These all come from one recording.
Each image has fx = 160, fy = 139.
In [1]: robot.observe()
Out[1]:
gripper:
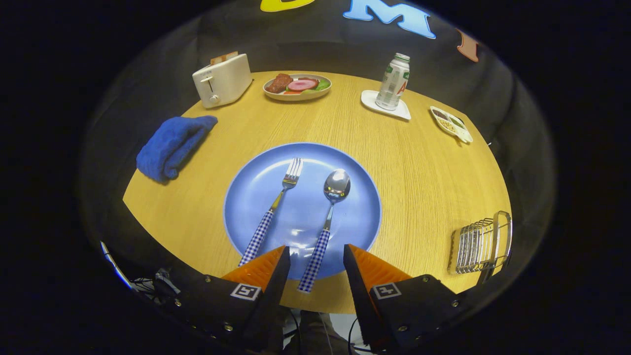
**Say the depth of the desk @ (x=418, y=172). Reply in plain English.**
23.9cm from the camera.

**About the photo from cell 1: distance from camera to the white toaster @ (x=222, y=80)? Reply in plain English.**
I'd say 25.4cm.

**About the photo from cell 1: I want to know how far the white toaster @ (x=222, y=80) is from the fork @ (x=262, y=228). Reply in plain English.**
I get 40.0cm.

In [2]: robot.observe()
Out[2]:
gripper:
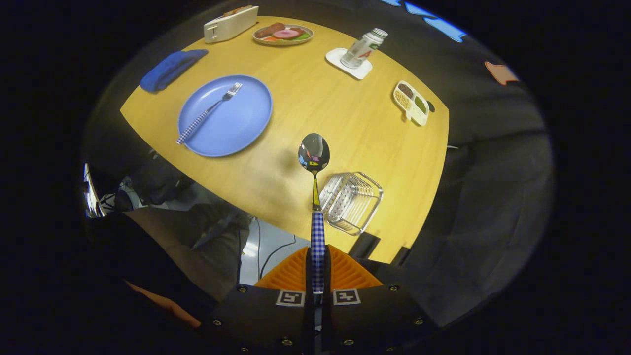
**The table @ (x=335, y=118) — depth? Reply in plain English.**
I'd estimate 32.5cm.

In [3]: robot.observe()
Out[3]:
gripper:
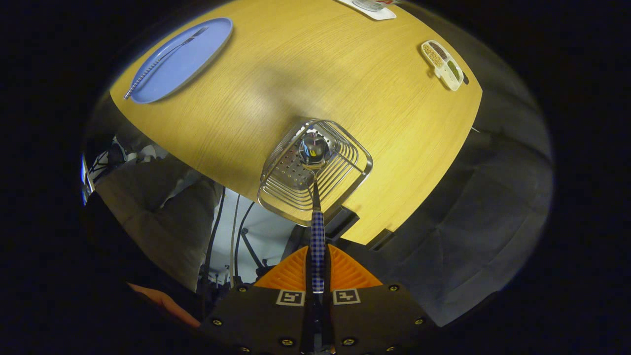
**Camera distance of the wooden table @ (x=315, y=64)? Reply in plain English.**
Somewhere near 16.0cm.

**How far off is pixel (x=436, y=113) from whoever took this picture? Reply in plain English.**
Roughly 21.8cm from the viewpoint.

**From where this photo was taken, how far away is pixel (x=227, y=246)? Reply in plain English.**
Pixel (x=227, y=246) sits about 100.8cm away.

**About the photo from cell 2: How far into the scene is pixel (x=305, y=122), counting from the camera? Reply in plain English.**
About 31.0cm from the camera.

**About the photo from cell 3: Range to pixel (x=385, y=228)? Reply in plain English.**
Close to 31.2cm.

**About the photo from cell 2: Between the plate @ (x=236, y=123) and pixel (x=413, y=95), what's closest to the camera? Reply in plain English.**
Pretty sure it's the plate @ (x=236, y=123).

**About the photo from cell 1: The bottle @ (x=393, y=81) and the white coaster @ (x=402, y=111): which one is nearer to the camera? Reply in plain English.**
That's the bottle.

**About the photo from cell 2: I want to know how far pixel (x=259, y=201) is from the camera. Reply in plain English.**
I'd estimate 28.6cm.

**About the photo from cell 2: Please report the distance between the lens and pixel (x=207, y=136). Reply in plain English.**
The camera is 25.3cm from pixel (x=207, y=136).

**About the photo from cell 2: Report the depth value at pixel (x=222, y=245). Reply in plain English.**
39.1cm from the camera.

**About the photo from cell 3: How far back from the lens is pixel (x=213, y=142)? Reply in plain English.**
Its depth is about 18.0cm.

